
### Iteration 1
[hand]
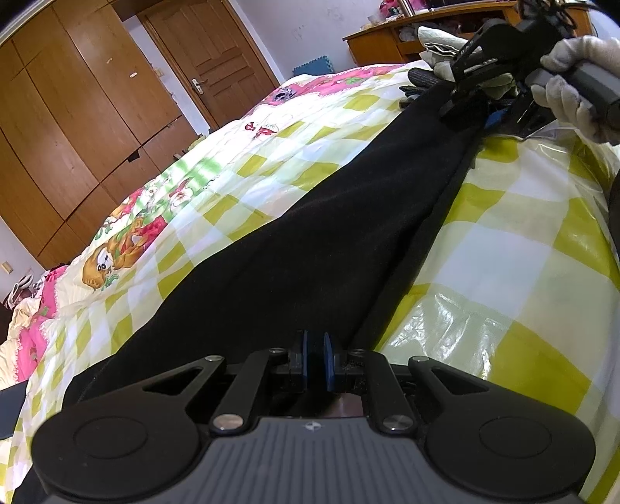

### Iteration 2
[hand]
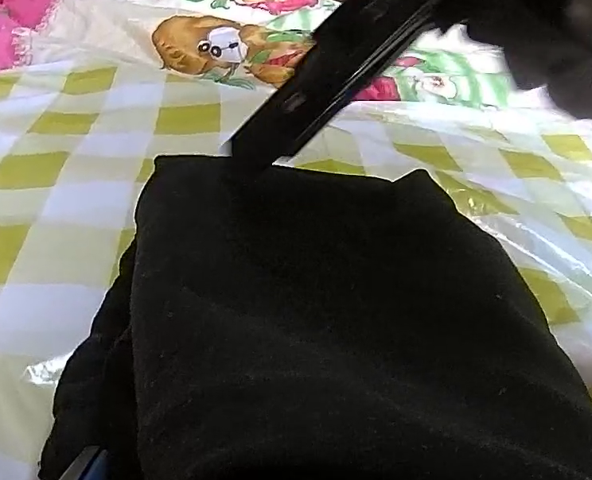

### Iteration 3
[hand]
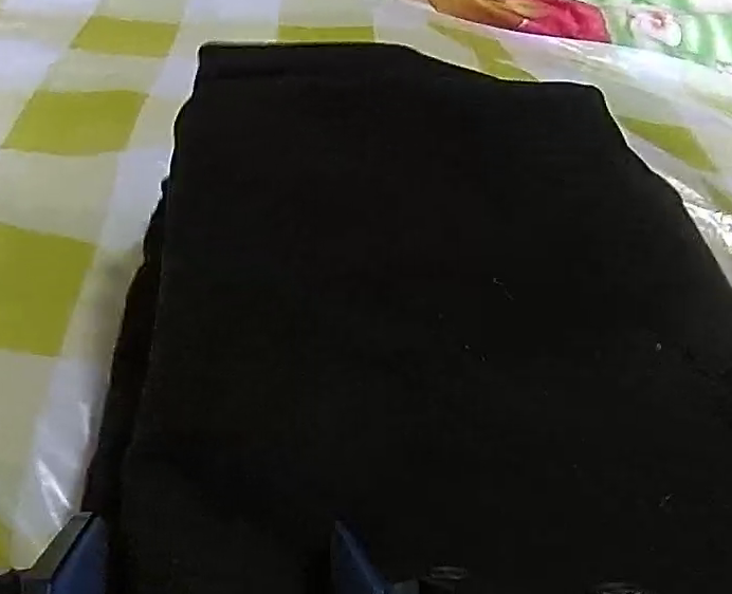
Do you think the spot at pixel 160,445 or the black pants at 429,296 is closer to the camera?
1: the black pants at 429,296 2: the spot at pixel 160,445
2
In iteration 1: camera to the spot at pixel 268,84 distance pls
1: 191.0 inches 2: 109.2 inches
2
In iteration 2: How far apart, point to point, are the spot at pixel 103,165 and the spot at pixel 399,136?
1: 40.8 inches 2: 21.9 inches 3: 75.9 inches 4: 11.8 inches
4
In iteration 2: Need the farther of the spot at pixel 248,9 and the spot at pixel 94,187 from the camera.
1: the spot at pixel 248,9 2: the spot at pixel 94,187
1
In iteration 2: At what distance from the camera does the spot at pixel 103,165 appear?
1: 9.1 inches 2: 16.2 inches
2
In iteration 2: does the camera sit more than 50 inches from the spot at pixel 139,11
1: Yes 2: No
2
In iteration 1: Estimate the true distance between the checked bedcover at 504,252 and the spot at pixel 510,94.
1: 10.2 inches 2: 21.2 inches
1
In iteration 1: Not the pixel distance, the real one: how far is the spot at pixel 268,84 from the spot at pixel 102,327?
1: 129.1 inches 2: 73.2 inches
1
